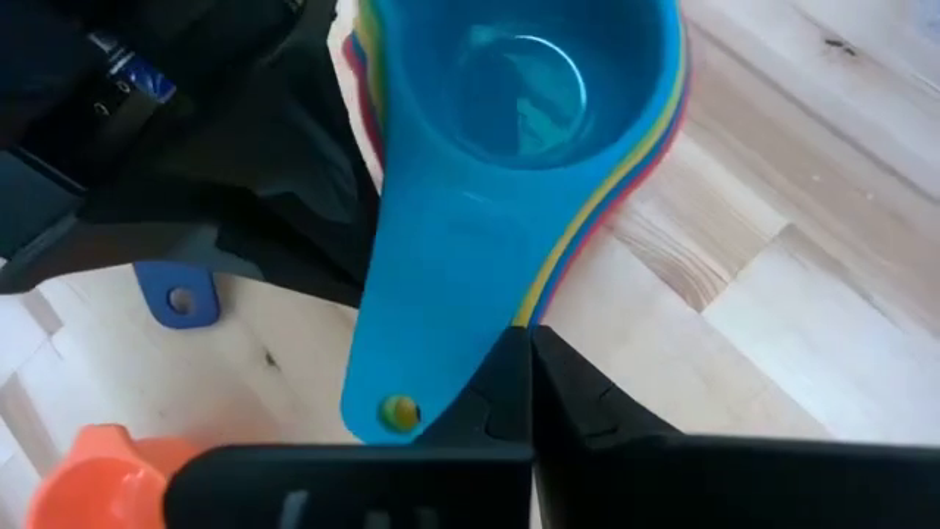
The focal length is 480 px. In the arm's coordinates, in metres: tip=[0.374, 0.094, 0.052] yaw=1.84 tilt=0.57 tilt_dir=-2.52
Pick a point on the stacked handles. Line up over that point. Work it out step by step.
Stacked handles: at (507, 318)
Going straight down, the gripper lands at: (544, 348)
Gap right in the picture: about -0.003 m
Gap up in the picture: about 0.007 m
Picture right, in the arm's axes = (cos(yaw), sin(yaw)) = (cos(1.84), sin(1.84)) = (-0.266, 0.964)
Picture up, in the arm's axes = (-sin(yaw), cos(yaw)) = (-0.964, -0.266)
Move = gap right * picture right + gap up * picture up = -0.003 * (-0.266, 0.964) + 0.007 * (-0.964, -0.266) = (-0.006, -0.005) m
Target = tip + move = (0.374, 0.094) + (-0.006, -0.005) = (0.368, 0.089) m
Length of the move = sqrt((-0.006)^2 + (-0.005)^2) = 0.008 m
Lined up already (within 0.02 m)? 0.008 < 0.02, so yes
